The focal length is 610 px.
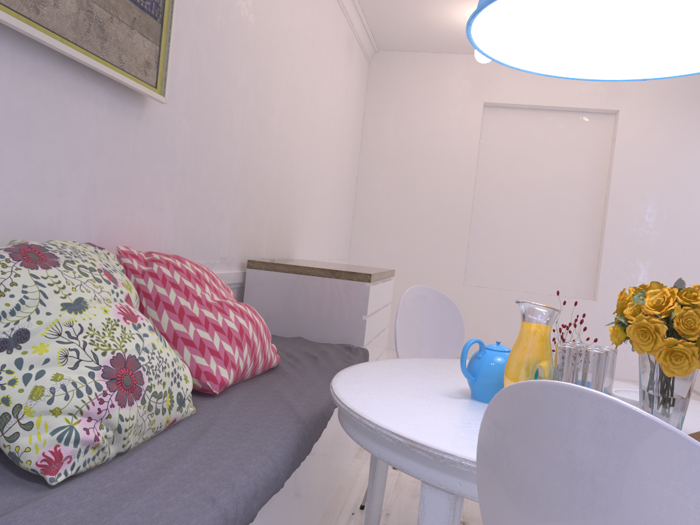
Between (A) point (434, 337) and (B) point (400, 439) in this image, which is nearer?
(B) point (400, 439)

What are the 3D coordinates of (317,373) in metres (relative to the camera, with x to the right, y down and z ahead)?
(-0.12, 0.42, 2.28)

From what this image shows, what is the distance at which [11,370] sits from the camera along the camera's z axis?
1.15 metres

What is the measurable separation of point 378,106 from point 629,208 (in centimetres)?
257

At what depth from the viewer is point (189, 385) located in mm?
1514

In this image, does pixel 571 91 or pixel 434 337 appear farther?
pixel 571 91

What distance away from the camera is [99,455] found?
3.89ft

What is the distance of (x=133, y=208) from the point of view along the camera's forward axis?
6.90 feet

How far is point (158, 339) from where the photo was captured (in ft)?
4.73

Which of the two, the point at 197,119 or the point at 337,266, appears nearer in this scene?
the point at 197,119

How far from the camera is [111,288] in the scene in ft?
4.68

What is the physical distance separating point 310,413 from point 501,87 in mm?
4833

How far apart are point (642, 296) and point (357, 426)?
0.65m

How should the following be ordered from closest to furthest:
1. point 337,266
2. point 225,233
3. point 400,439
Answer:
point 400,439, point 225,233, point 337,266

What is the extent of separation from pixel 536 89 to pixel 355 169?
1876mm

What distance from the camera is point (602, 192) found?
18.9 ft

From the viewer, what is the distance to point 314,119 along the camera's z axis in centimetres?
428

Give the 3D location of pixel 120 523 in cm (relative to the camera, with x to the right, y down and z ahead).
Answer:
(-38, 43, 99)

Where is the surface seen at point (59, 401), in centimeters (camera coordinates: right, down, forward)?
(-54, 26, 114)

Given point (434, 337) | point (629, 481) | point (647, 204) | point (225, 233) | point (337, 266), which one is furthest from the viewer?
point (647, 204)

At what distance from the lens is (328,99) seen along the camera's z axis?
4.60m

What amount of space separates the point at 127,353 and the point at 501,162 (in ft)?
17.0

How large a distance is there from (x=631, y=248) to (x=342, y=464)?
4184 mm
